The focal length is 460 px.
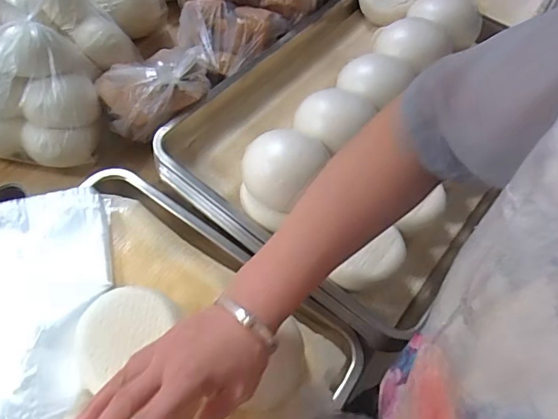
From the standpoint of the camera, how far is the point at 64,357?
413 mm

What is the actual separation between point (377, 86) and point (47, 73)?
1.409 feet

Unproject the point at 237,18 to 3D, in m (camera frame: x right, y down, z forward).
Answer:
(-0.068, -0.300, 0.710)

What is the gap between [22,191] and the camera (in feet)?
2.028

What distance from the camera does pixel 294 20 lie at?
2.494 feet

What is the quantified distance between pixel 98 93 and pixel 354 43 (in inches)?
17.29

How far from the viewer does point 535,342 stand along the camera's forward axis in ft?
0.716

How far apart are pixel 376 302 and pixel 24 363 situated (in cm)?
38.4

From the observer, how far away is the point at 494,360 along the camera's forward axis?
0.232 meters

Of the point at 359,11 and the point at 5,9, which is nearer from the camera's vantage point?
the point at 5,9

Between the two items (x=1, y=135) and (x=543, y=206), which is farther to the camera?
(x=1, y=135)

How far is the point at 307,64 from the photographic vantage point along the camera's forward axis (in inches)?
30.42

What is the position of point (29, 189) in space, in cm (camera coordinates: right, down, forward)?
(-36.2, -2.9, 62.2)

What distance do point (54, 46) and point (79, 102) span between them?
0.082m

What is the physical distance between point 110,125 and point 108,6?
251mm

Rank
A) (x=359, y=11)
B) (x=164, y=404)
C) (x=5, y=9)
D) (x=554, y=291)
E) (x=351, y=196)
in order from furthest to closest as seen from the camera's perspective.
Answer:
(x=359, y=11)
(x=5, y=9)
(x=351, y=196)
(x=164, y=404)
(x=554, y=291)

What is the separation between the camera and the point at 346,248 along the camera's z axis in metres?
0.388

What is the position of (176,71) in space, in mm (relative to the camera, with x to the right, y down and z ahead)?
(-134, -179, 577)

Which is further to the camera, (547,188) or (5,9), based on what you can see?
(5,9)

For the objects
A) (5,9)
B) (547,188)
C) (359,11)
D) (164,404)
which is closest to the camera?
(547,188)

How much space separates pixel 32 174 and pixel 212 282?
33.0cm

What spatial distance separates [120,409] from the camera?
1.038ft

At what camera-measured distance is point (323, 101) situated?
57.9 cm
